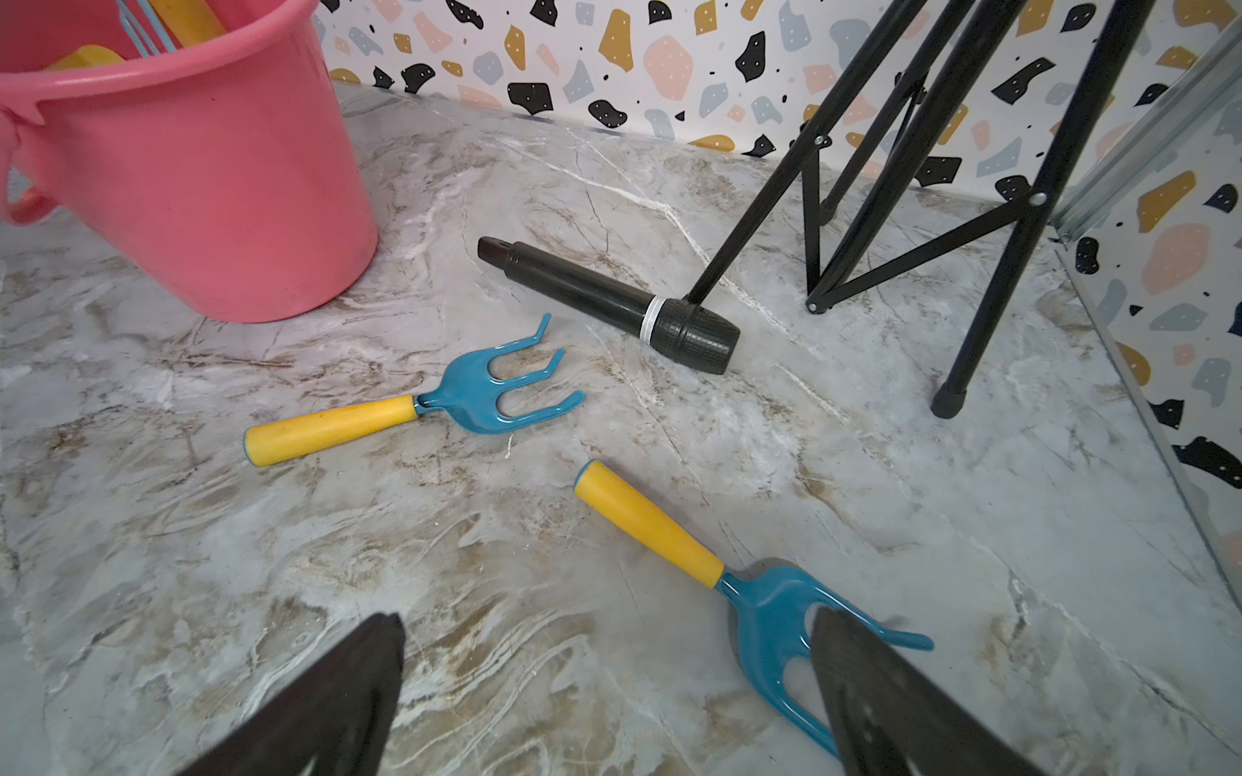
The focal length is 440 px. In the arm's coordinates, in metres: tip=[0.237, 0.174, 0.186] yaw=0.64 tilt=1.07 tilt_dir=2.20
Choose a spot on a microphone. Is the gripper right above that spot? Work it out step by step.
Microphone: at (606, 302)
Going straight down, the gripper lands at: (606, 681)
Offset right in the picture ≈ -0.003 m
Offset up in the picture ≈ 0.237 m
Picture right, in the arm's axes = (cos(yaw), sin(yaw)) = (cos(0.64), sin(0.64)) = (0.802, 0.597)
Picture up, in the arm's axes = (-sin(yaw), cos(yaw)) = (-0.597, 0.802)
Move = offset right × picture right + offset up × picture up = -0.003 × (0.802, 0.597) + 0.237 × (-0.597, 0.802) = (-0.144, 0.188) m
New position = tip + move = (0.237, 0.174) + (-0.144, 0.188) = (0.093, 0.362) m
Length of the move = √((-0.144)² + 0.188²) = 0.237 m
Lined up (within 0.02 m)? 0.237 ≥ 0.02, so no
